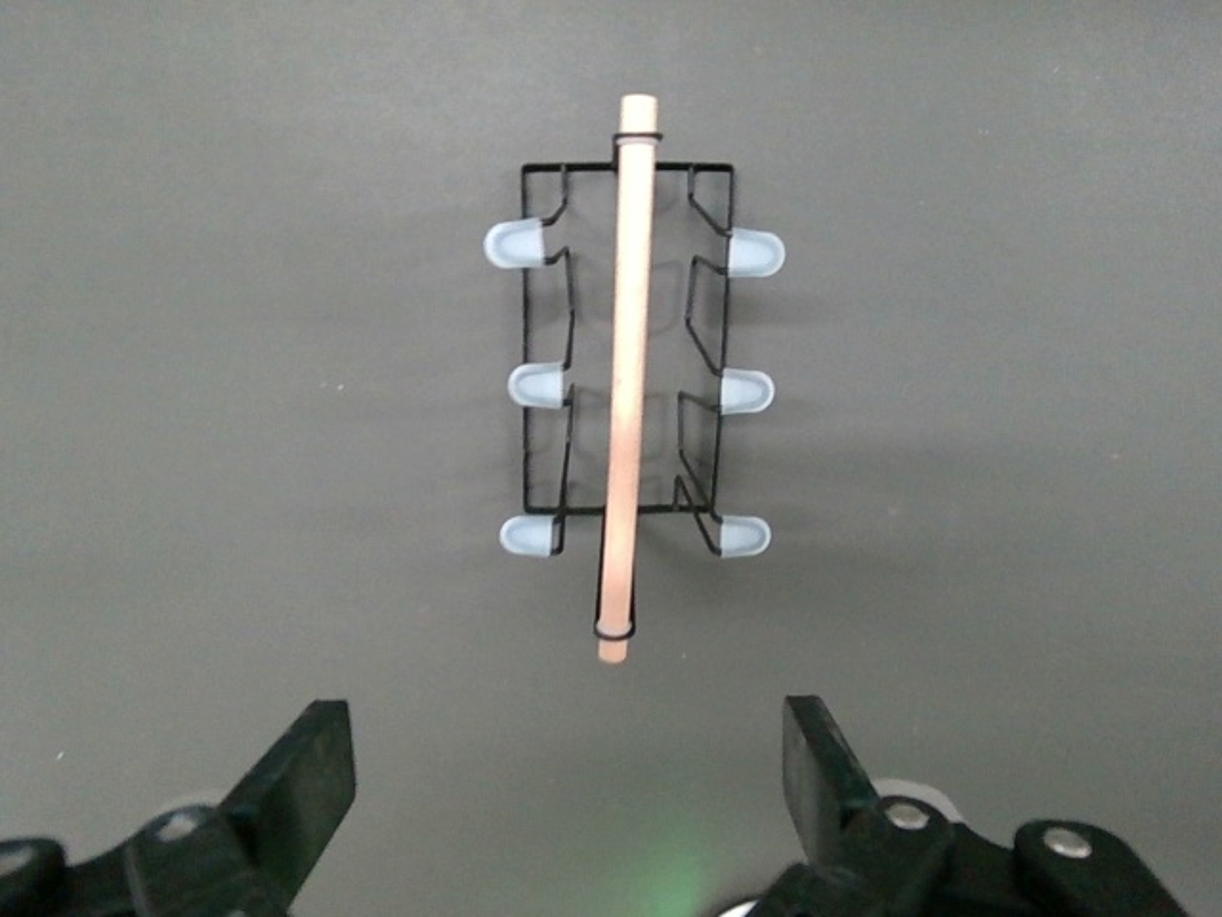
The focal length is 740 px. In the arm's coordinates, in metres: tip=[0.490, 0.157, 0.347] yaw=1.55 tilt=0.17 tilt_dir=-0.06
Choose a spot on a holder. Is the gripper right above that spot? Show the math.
Holder: at (627, 373)
Going straight down, the gripper lands at: (605, 427)
Error right in the image: about 0.015 m
Error up in the image: about 0.059 m
Image right, in the arm's axes = (cos(yaw), sin(yaw)) = (cos(1.55), sin(1.55)) = (0.021, 1.000)
Image up, in the arm's axes = (-sin(yaw), cos(yaw)) = (-1.000, 0.021)
Move = error right * image right + error up * image up = 0.015 * (0.021, 1.000) + 0.059 * (-1.000, 0.021) = (-0.059, 0.016) m
Target = tip + move = (0.490, 0.157) + (-0.059, 0.016) = (0.431, 0.173) m
Length of the move = sqrt((-0.059)^2 + 0.016^2) = 0.061 m
Lined up (within 0.02 m)? 0.061 >= 0.02, so no
